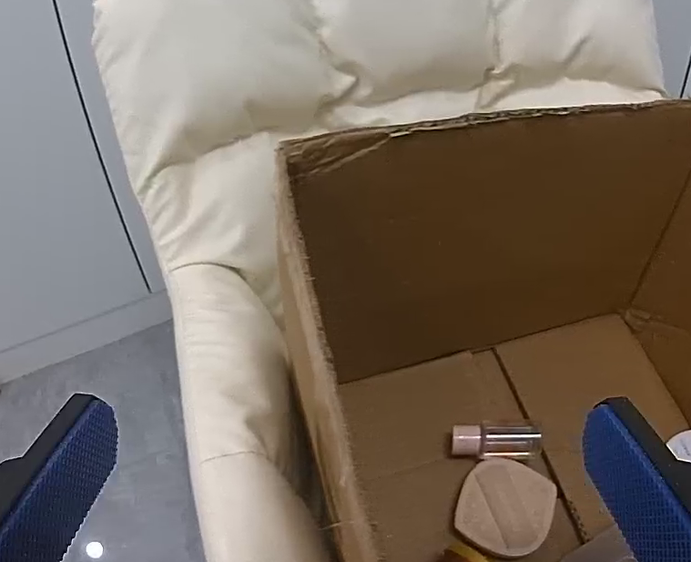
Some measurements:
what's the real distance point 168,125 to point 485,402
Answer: 30.0 centimeters.
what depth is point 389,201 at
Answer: 29.5 centimeters.
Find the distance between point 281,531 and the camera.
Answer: 24.3 centimeters.
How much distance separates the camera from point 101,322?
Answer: 95.3 centimeters.
